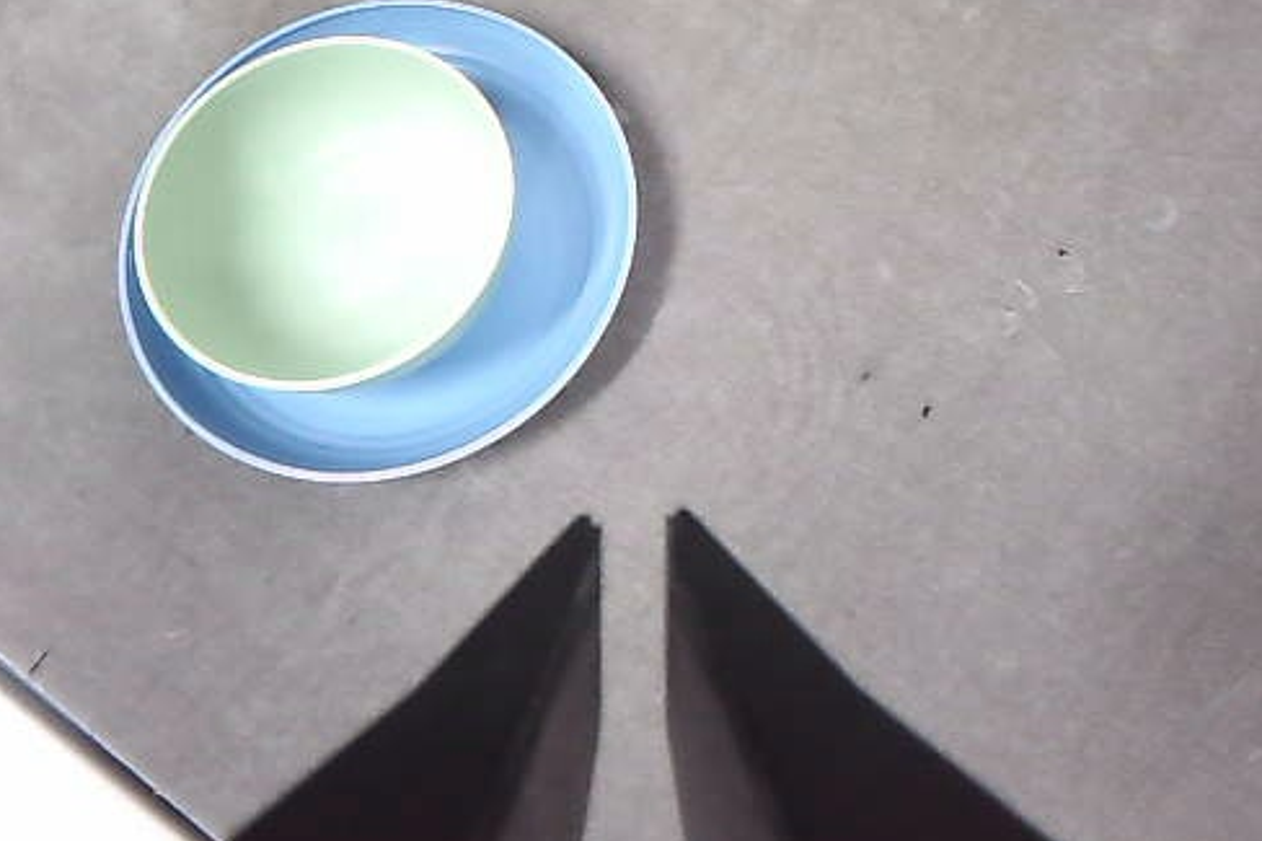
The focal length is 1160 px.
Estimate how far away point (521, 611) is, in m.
0.098
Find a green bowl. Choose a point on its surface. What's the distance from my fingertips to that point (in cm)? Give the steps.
Where the fingertips would meet: at (637, 553), depth ≈ 12.3 cm
Green bowl: at (329, 200), depth ≈ 46.2 cm
Forward = object depth - fingertip depth = 46.2 - 12.3 = 33.9 cm
Right of the fingertips ≈ -11.9 cm
Down from the fingertips ≈ -5.9 cm
Straight-line distance = √(forward² + right² + down²) = √(33.9² + (-11.9)² + (-5.9)²) = 36.4 cm
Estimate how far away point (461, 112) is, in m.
0.435
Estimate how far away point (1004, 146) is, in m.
0.460
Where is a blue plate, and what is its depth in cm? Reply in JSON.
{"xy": [427, 417], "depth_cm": 42.8}
